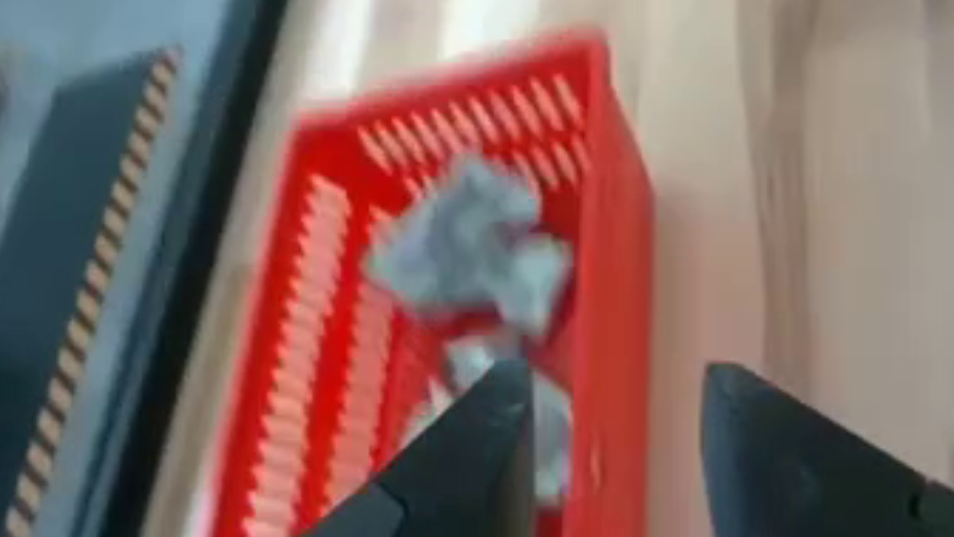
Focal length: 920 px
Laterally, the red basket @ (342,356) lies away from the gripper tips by 71mm left.
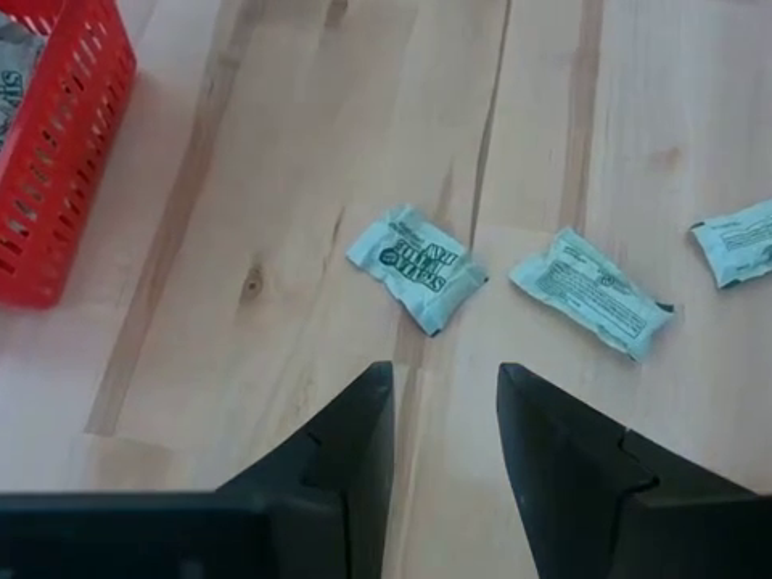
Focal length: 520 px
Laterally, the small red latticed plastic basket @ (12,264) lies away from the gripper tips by 144mm left.
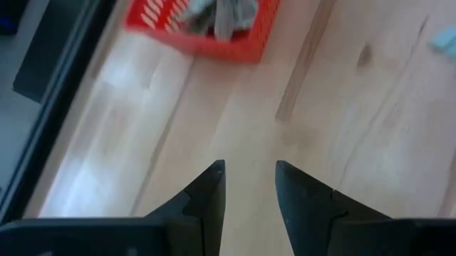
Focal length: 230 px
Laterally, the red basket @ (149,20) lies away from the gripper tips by 79mm left.
